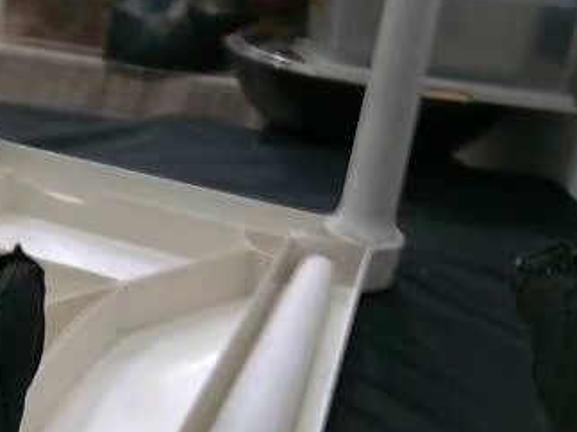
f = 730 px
From the camera's viewpoint, the closer of the surface at x=308, y=316 and the surface at x=34, y=224 is the surface at x=308, y=316.
From the camera's viewpoint, the closer of the surface at x=283, y=288 and the surface at x=474, y=259 is the surface at x=283, y=288.
From the camera's viewpoint, the closer of the surface at x=145, y=304 and the surface at x=436, y=252 is the surface at x=145, y=304.
The surface at x=338, y=366 lies at roughly 331 mm from the camera.
